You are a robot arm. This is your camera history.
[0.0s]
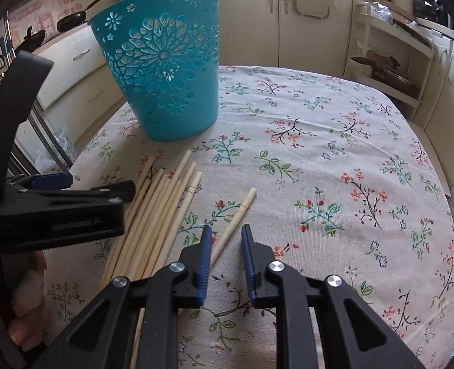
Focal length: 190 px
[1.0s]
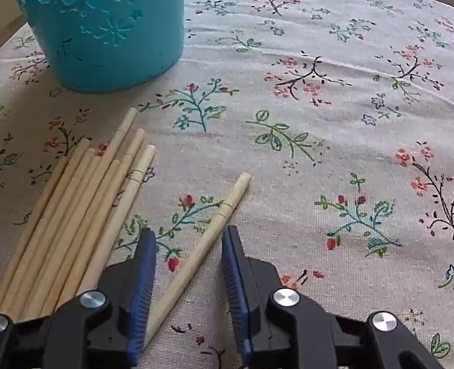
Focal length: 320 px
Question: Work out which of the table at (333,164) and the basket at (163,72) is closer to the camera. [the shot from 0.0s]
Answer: basket

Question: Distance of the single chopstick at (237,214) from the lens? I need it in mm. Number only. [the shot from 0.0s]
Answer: 137

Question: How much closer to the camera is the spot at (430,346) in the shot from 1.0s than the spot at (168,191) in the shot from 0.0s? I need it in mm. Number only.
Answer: 55

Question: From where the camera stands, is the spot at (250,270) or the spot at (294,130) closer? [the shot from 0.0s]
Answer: spot at (250,270)

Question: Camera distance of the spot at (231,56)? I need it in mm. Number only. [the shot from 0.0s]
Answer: 919

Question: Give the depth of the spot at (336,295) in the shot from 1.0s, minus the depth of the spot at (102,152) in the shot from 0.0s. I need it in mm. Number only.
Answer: -86

